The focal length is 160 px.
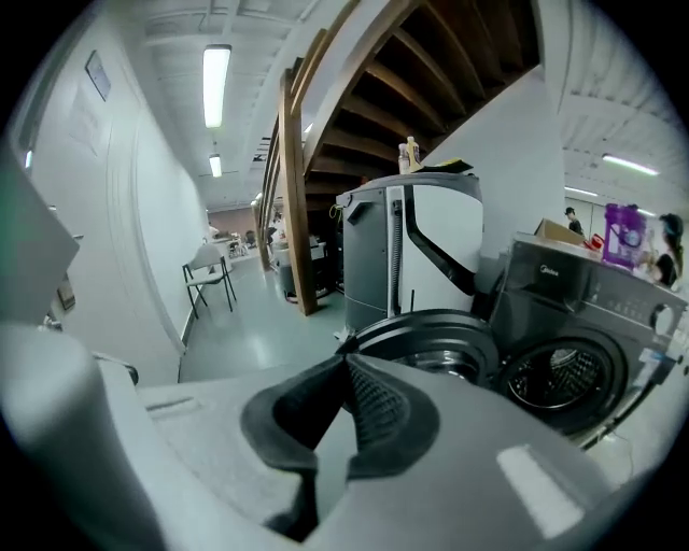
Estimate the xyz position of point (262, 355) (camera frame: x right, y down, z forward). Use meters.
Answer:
(-0.637, 0.612, 1.097)

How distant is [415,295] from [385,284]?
0.139 meters

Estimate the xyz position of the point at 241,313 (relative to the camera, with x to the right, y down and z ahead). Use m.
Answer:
(-1.166, 0.425, 1.630)

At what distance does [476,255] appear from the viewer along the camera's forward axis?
1.761ft

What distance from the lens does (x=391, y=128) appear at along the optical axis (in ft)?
3.316

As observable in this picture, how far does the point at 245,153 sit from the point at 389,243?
364.2 centimetres

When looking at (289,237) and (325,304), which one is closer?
(289,237)

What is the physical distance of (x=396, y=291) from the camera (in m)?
0.700

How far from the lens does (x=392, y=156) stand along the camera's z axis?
138.7cm

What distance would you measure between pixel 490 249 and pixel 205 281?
9.640ft

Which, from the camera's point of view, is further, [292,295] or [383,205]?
[292,295]

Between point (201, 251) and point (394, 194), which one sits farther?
point (201, 251)

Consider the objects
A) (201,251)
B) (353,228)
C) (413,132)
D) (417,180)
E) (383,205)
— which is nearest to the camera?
(417,180)

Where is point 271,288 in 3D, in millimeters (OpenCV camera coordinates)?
(-1040, 184, 2185)

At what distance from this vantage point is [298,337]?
4.190 feet

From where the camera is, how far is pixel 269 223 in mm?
2280

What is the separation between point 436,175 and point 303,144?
3.746 feet

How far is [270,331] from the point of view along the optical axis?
1.350 m

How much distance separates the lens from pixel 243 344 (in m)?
1.195

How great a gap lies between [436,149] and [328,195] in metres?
1.269

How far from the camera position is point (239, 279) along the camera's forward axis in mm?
2653

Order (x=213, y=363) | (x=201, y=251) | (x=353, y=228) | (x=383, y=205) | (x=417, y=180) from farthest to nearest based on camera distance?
(x=201, y=251) → (x=213, y=363) → (x=353, y=228) → (x=383, y=205) → (x=417, y=180)

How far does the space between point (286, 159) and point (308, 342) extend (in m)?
1.453
